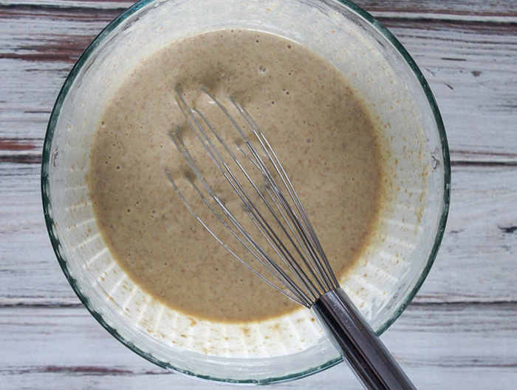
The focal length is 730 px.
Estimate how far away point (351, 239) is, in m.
0.410
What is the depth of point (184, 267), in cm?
40.2
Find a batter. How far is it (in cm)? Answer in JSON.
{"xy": [289, 126], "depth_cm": 39.9}
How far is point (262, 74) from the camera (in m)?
0.398
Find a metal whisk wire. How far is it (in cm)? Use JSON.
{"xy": [278, 207], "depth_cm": 37.7}
